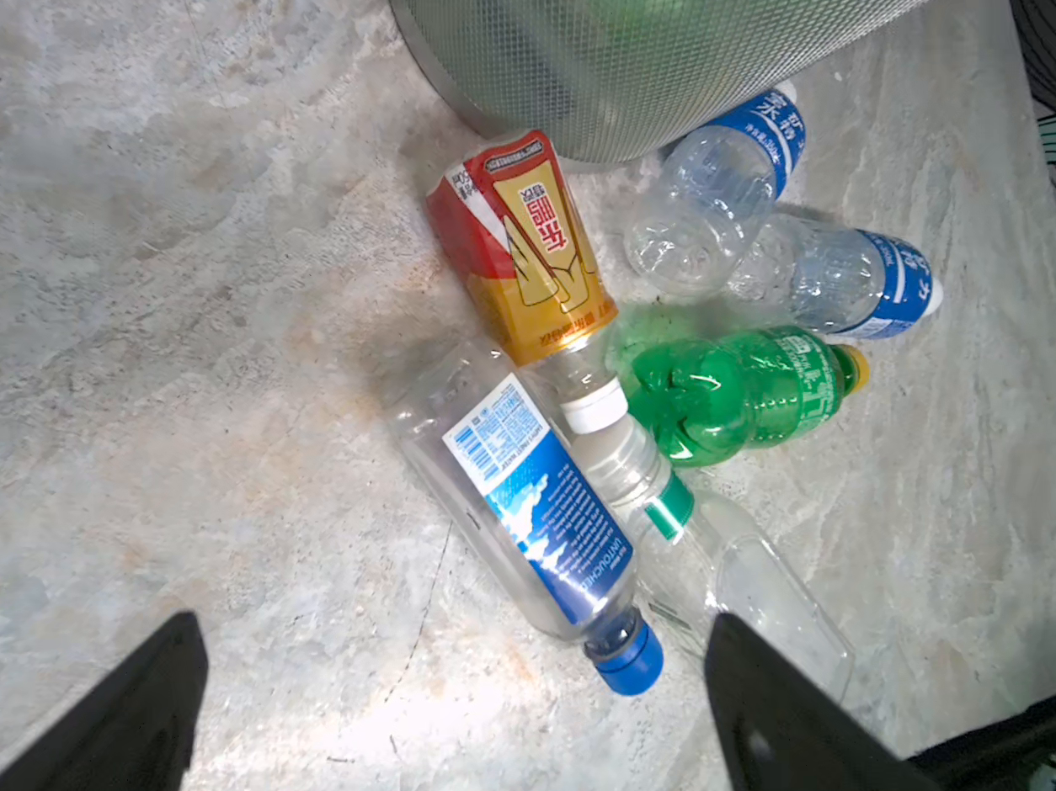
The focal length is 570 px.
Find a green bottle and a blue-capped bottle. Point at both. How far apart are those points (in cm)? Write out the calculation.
Green bottle: pixel (733, 394), depth ≈ 27.5 cm
Blue-capped bottle: pixel (480, 443), depth ≈ 22.6 cm
Difference in the image plane ≈ 12.5 cm
Depth difference = 27.5 − 22.6 = 4.9 cm
Straight-line distance = √(difference in the image plane² + depth difference²) = √(12.5² + 4.9²) = 13.4 cm
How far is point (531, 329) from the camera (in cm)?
25.4
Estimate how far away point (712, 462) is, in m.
0.284
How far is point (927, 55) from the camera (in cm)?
52.0
